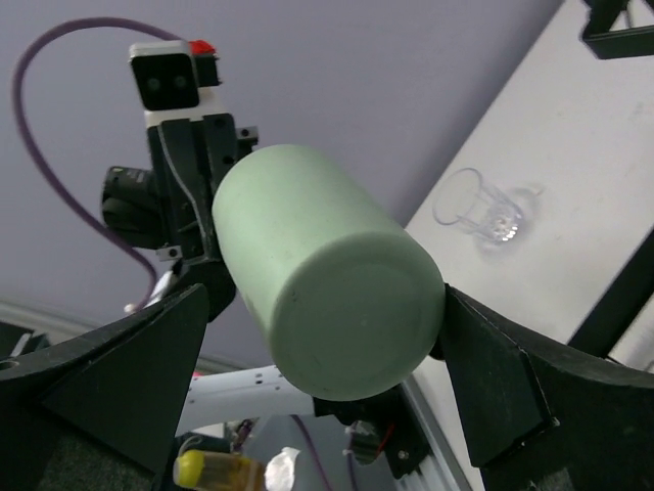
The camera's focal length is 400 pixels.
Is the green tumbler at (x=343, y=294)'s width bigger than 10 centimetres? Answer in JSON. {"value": false}
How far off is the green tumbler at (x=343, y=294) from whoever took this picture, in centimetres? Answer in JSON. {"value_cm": 12.0}
